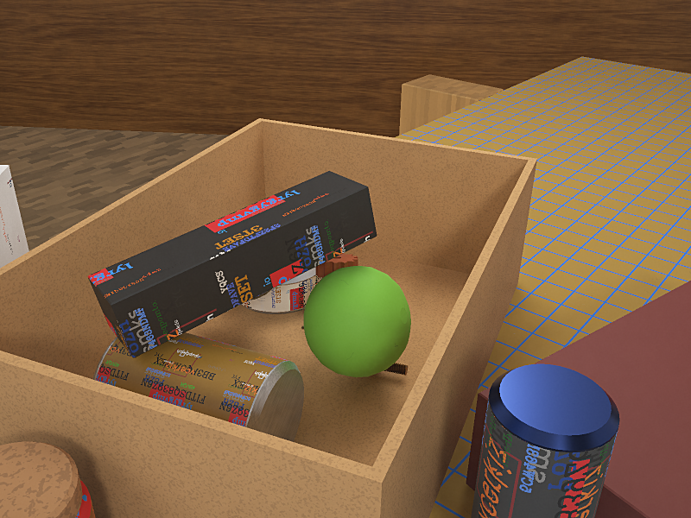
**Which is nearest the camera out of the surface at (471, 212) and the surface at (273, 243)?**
the surface at (273, 243)

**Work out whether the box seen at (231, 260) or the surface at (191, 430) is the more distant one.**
the box seen at (231, 260)

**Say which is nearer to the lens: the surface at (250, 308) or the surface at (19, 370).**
the surface at (19, 370)

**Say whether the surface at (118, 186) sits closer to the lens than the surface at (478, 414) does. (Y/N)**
N

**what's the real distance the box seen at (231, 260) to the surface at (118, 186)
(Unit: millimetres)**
2384 mm

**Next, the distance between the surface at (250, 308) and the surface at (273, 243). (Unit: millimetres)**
162 mm

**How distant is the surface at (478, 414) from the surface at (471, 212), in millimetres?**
257 mm

